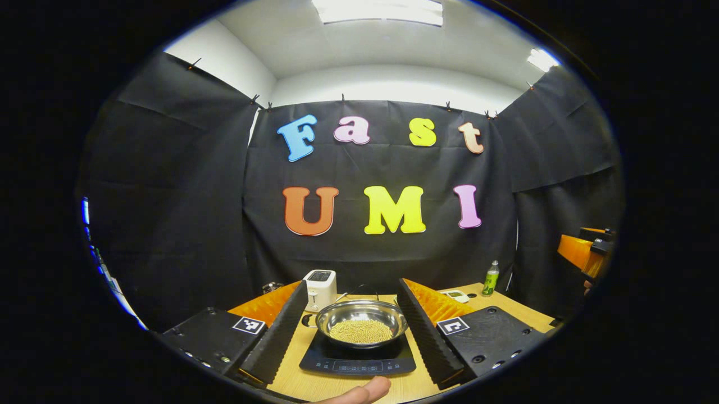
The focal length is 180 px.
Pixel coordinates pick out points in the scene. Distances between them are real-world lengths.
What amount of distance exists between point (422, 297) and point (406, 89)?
1712 mm

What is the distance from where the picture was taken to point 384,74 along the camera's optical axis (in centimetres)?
133.7

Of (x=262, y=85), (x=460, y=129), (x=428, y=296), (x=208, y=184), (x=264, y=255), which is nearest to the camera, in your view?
(x=428, y=296)

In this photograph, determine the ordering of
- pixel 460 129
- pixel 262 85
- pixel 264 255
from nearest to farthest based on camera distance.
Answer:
pixel 264 255, pixel 460 129, pixel 262 85

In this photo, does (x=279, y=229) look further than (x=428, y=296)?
Yes

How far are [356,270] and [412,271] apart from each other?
0.990ft

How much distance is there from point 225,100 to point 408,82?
1507mm

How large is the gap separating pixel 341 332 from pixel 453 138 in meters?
1.316

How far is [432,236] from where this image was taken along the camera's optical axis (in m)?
0.923

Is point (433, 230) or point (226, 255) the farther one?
point (433, 230)

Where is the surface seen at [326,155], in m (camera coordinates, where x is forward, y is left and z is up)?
(1.024, 0.188, 0.333)

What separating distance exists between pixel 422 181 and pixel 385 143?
0.346 metres

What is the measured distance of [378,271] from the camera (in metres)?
0.887

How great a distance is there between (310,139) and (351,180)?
0.408 meters

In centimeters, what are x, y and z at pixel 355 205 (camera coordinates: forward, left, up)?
(97.3, 1.0, -0.1)

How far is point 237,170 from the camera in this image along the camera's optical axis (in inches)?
32.93

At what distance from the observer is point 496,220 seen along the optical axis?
2.959ft

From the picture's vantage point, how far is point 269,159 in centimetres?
97.4

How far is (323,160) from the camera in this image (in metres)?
1.019

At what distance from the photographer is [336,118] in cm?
107.0

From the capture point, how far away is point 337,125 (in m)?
1.057

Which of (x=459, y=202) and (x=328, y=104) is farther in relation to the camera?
(x=328, y=104)

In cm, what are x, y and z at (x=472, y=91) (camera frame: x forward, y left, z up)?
(111.0, -110.1, 123.8)
